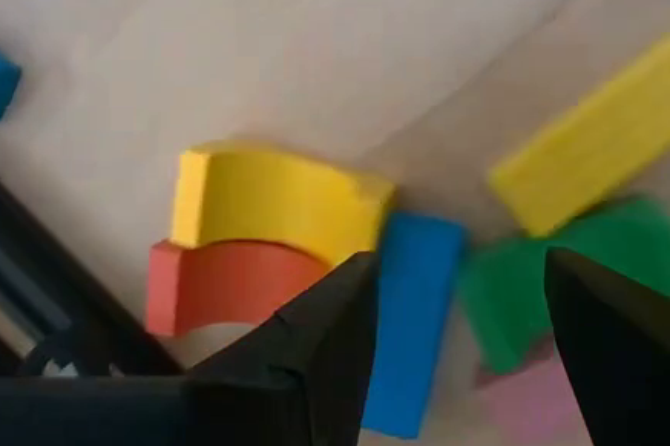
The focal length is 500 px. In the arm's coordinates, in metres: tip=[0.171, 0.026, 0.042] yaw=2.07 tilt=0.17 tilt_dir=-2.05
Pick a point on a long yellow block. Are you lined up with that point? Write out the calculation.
Long yellow block: at (621, 124)
Where the gripper would land: (457, 222)
Error right in the picture ≈ 0.044 m
Error up in the picture ≈ 0.031 m
Picture right, in the arm's axes = (cos(yaw), sin(yaw)) = (cos(2.07), sin(2.07)) = (-0.479, 0.878)
Picture up, in the arm's axes = (-sin(yaw), cos(yaw)) = (-0.878, -0.479)
Move = error right * picture right + error up * picture up = 0.044 * (-0.479, 0.878) + 0.031 * (-0.878, -0.479) = (-0.048, 0.024) m
New position = tip + move = (0.171, 0.026) + (-0.048, 0.024) = (0.123, 0.050) m
Distance to move = sqrt((-0.048)^2 + 0.024^2) = 0.054 m
Lined up (within 0.02 m)? 0.054 >= 0.02, so no
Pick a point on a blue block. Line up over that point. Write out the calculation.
Blue block: at (414, 316)
Where the gripper would land: (457, 222)
Error right in the picture ≈ -0.013 m
Error up in the picture ≈ -0.030 m
Picture right, in the arm's axes = (cos(yaw), sin(yaw)) = (cos(2.07), sin(2.07)) = (-0.479, 0.878)
Picture up, in the arm's axes = (-sin(yaw), cos(yaw)) = (-0.878, -0.479)
Move = error right * picture right + error up * picture up = -0.013 * (-0.479, 0.878) + (-0.030) * (-0.878, -0.479) = (0.033, 0.003) m
New position = tip + move = (0.171, 0.026) + (0.033, 0.003) = (0.204, 0.029) m
Distance to move = sqrt(0.033^2 + 0.003^2) = 0.033 m
Lined up before moving (within 0.02 m)? 0.033 >= 0.02, so no
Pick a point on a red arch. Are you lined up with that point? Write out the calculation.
Red arch: at (230, 285)
Where the gripper would land: (457, 222)
Error right in the picture ≈ -0.072 m
Error up in the picture ≈ -0.021 m
Picture right, in the arm's axes = (cos(yaw), sin(yaw)) = (cos(2.07), sin(2.07)) = (-0.479, 0.878)
Picture up, in the arm's axes = (-sin(yaw), cos(yaw)) = (-0.878, -0.479)
Move = error right * picture right + error up * picture up = -0.072 * (-0.479, 0.878) + (-0.021) * (-0.878, -0.479) = (0.053, -0.053) m
New position = tip + move = (0.171, 0.026) + (0.053, -0.053) = (0.224, -0.027) m
Distance to move = sqrt(0.053^2 + (-0.053)^2) = 0.075 m
Lined up (within 0.02 m)? 0.075 >= 0.02, so no
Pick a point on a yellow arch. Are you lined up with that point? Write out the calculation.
Yellow arch: at (276, 201)
Where the gripper would land: (457, 222)
Error right in the picture ≈ -0.055 m
Error up in the picture ≈ 0.006 m
Picture right, in the arm's axes = (cos(yaw), sin(yaw)) = (cos(2.07), sin(2.07)) = (-0.479, 0.878)
Picture up, in the arm's axes = (-sin(yaw), cos(yaw)) = (-0.878, -0.479)
Move = error right * picture right + error up * picture up = -0.055 * (-0.479, 0.878) + 0.006 * (-0.878, -0.479) = (0.021, -0.051) m
New position = tip + move = (0.171, 0.026) + (0.021, -0.051) = (0.192, -0.025) m
Distance to move = sqrt(0.021^2 + (-0.051)^2) = 0.055 m
Lined up (within 0.02 m)? 0.055 >= 0.02, so no
